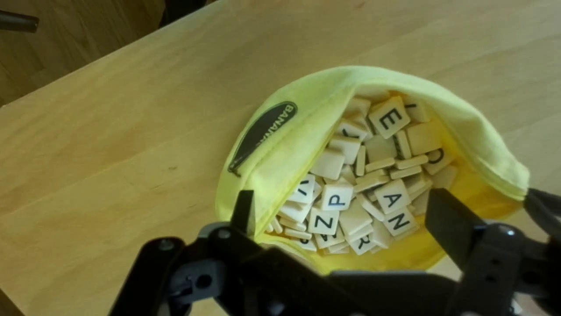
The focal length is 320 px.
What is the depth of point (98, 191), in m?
0.23
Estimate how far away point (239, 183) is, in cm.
16.8
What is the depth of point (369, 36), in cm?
19.5
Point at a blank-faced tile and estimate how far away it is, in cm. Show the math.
Position in the image: (326, 168)
Edges: (323, 177), (332, 149)
Size in the image = √((332 - 323)² + (177 - 149)²) = 29 px
Actual size ≈ 1.9 cm
Depth = focal length × actual size / size in the image = 320 × 1.9 / 29 = 21.0 cm
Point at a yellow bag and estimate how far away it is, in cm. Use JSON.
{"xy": [283, 138], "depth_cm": 16.9}
